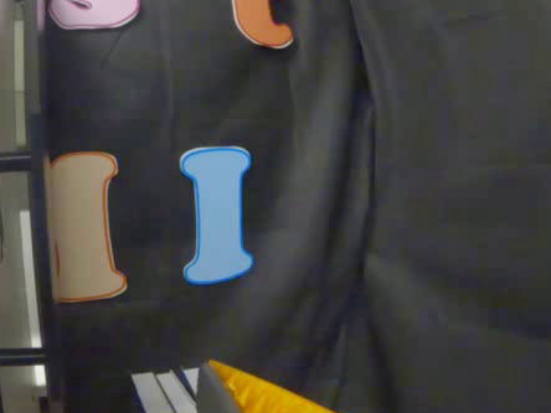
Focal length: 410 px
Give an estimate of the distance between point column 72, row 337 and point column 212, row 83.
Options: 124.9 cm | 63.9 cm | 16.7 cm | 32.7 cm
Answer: 63.9 cm
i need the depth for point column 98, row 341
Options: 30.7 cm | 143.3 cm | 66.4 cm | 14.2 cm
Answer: 66.4 cm
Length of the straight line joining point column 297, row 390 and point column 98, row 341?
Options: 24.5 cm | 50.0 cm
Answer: 50.0 cm
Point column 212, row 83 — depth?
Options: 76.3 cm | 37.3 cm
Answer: 76.3 cm
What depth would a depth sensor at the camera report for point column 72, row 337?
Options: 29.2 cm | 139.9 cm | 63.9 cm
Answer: 63.9 cm
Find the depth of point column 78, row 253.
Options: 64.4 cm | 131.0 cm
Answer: 64.4 cm
